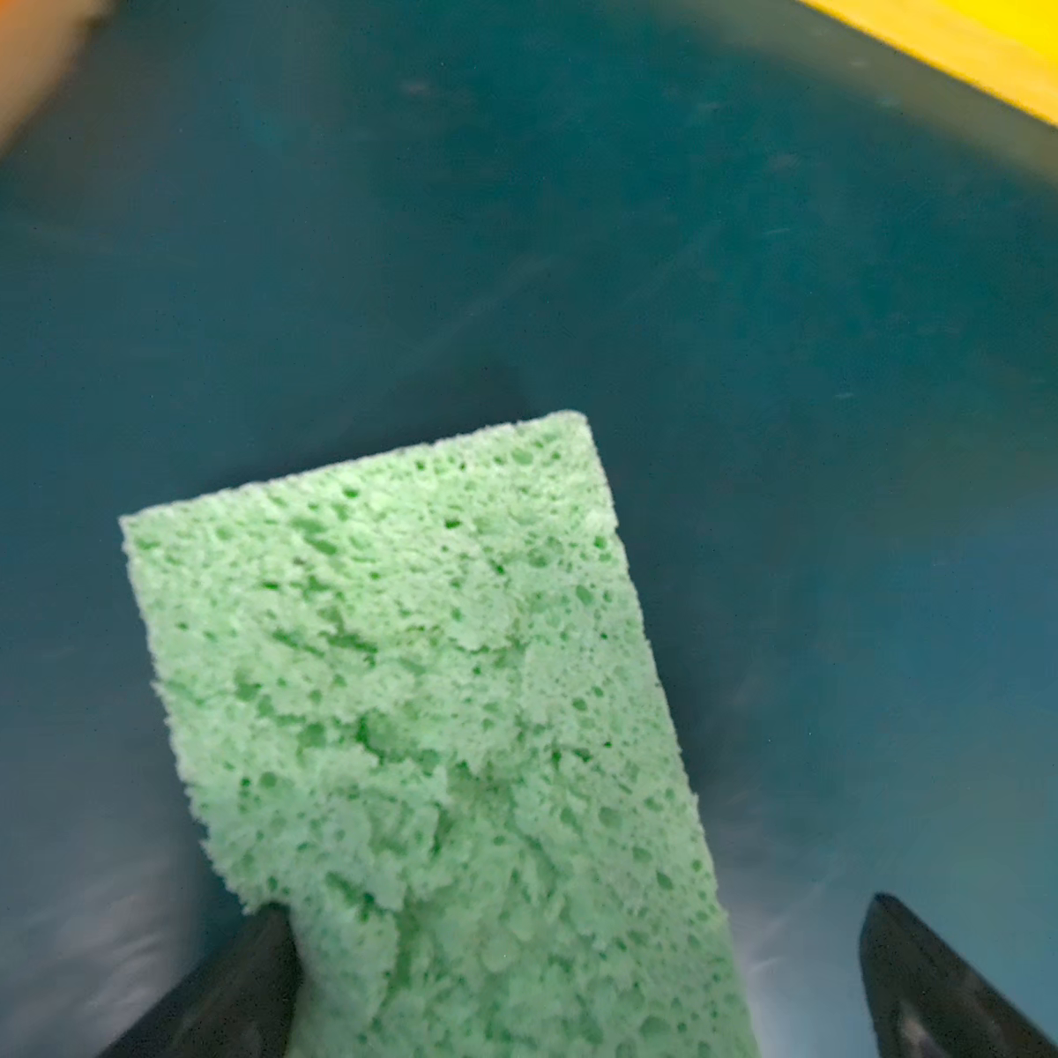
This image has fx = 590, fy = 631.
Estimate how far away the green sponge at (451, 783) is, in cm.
8.7
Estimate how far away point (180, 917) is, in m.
0.10
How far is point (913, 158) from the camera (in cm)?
15.5
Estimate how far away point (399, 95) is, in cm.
11.7
